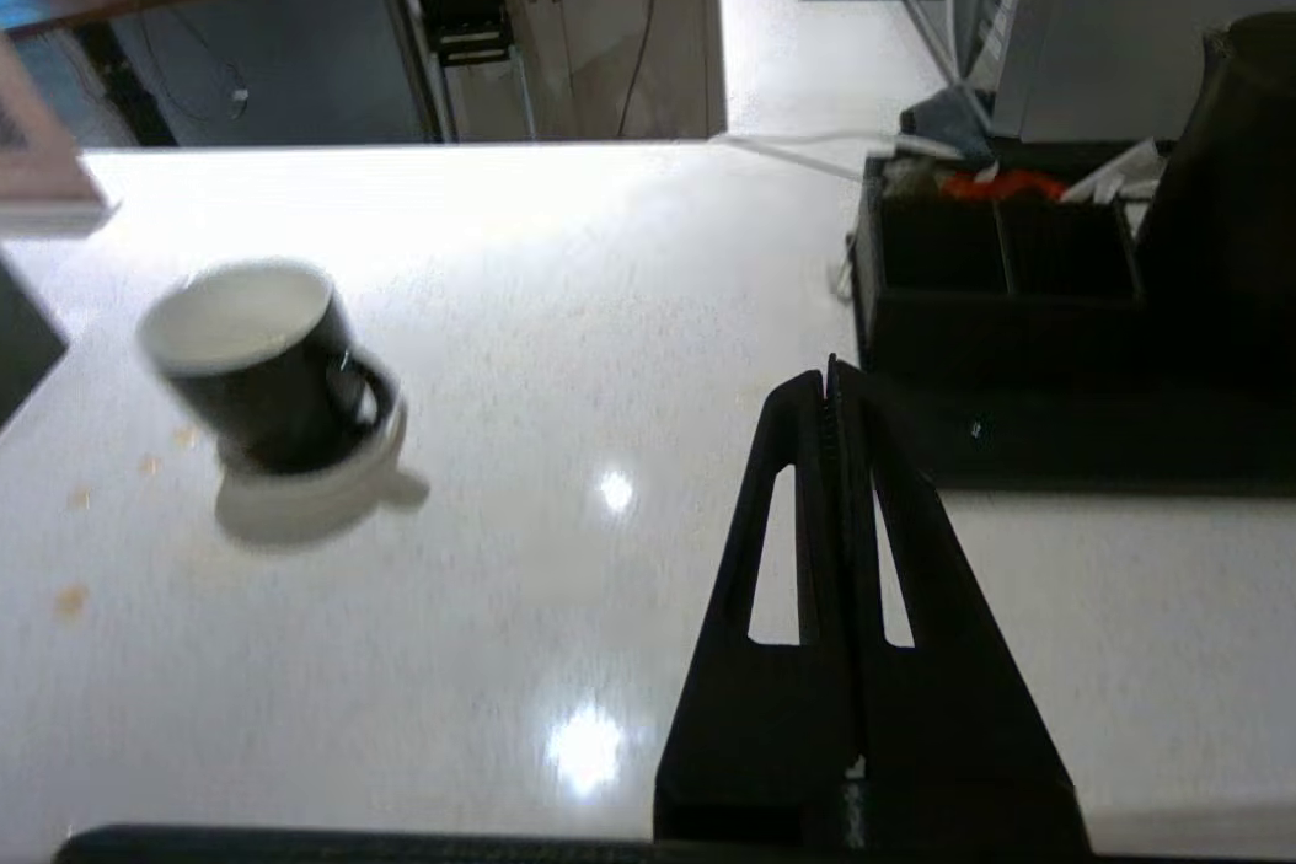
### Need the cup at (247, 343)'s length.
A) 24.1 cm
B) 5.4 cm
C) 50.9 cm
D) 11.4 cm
D)

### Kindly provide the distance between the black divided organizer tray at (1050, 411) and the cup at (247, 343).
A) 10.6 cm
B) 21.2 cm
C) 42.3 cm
C)

